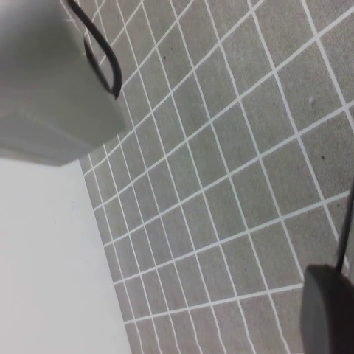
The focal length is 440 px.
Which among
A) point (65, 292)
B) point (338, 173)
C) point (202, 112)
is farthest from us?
point (65, 292)

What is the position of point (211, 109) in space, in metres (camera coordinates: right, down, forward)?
(0.031, -0.061, 0.404)

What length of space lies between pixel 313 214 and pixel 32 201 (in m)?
0.420

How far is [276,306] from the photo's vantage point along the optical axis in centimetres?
36.6

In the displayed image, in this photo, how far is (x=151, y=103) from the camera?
48.7 cm

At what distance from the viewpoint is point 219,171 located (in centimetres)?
40.5

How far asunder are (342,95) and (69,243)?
44.6 cm

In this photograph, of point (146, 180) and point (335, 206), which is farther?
point (146, 180)

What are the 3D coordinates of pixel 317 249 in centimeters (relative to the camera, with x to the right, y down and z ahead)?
(10.3, 5.3, 32.5)

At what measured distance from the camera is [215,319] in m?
0.437

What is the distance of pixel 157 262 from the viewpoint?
0.516 metres

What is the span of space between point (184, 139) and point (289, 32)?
0.158m

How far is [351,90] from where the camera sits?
28.6cm

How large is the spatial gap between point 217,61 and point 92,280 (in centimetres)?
36.8

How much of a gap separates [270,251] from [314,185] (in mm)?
75

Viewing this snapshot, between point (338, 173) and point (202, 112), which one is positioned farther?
point (202, 112)

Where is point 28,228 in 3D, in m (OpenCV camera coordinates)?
(-0.199, 0.069, 0.601)

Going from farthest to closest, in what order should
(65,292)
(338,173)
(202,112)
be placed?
(65,292) > (202,112) > (338,173)

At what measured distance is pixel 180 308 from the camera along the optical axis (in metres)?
0.488

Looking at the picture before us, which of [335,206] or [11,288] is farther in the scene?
[11,288]

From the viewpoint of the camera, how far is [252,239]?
1.244 feet

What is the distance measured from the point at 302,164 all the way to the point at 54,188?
418mm

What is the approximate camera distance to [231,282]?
1.344 ft
